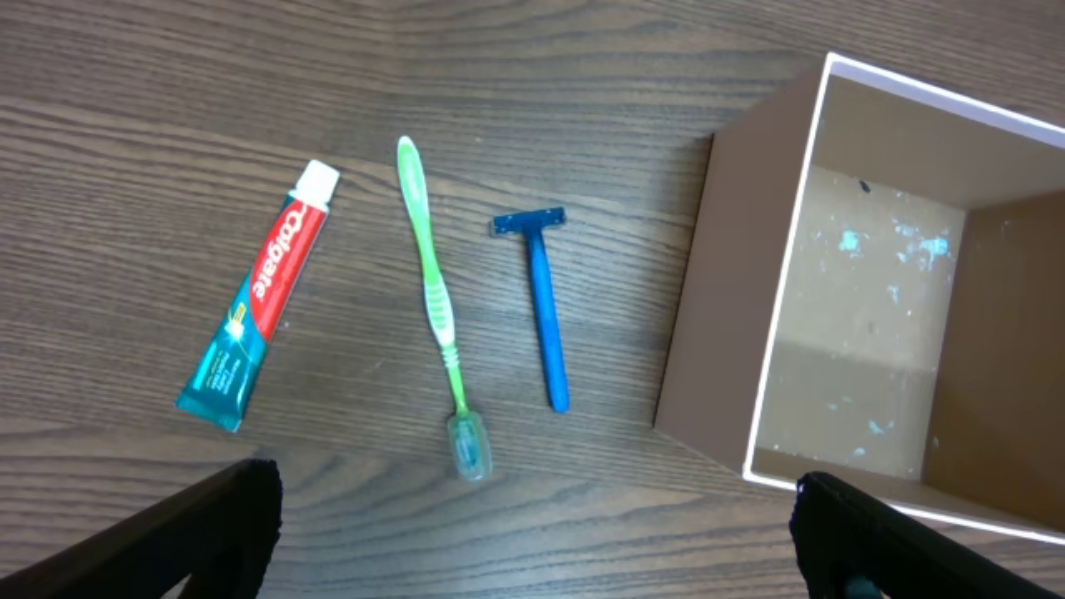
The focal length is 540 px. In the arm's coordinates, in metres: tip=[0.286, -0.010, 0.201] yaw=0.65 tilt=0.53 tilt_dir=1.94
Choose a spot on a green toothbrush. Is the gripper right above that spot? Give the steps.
Green toothbrush: pixel (468, 433)
Going straight down, the gripper lands at: (472, 381)
Gap right in the image ≈ -0.002 m
Gap up in the image ≈ -0.025 m
Image right, in the arm's axes = (cos(yaw), sin(yaw)) = (cos(0.65), sin(0.65)) = (0.796, 0.605)
Image up, in the arm's axes = (-sin(yaw), cos(yaw)) = (-0.605, 0.796)
Move = gap right · image right + gap up · image up = -0.002 · (0.796, 0.605) + (-0.025) · (-0.605, 0.796) = (0.014, -0.021) m
Goal = tip + move = (0.286, -0.010) + (0.014, -0.021) = (0.300, -0.031) m
Distance to move = √(0.014² + (-0.021)²) = 0.025 m
Lined up (within 0.02 m)? 0.025 ≥ 0.02, so no
